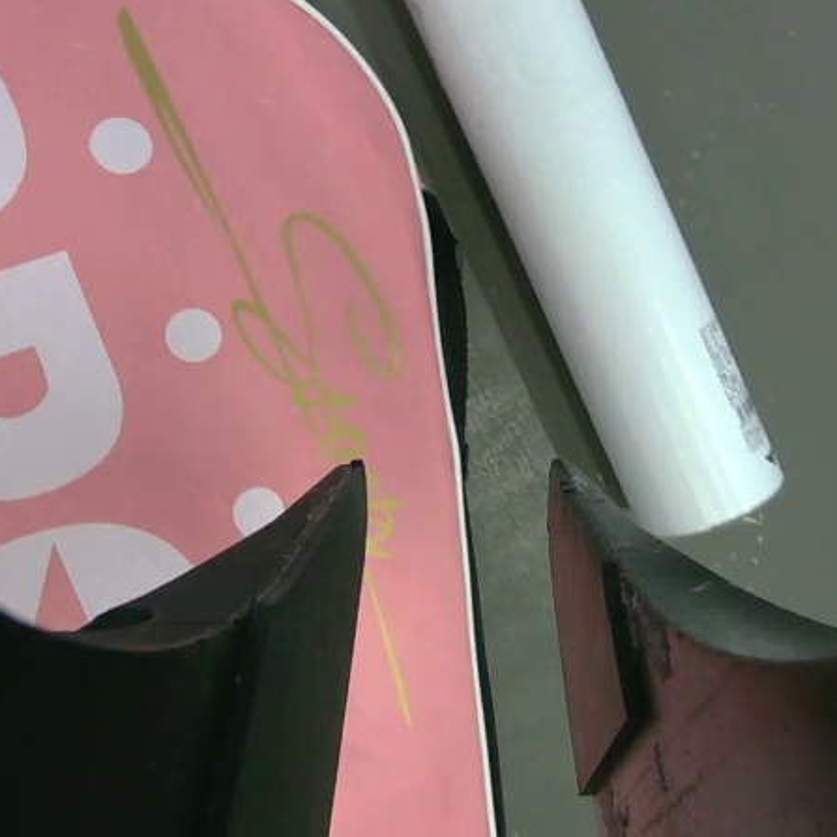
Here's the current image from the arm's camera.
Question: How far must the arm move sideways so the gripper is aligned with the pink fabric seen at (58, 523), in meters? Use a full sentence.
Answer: The lateral offset of the pink fabric from the gripper fingertips is 0.135 metres left.

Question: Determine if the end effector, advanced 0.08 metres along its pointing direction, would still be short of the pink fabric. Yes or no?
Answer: No.

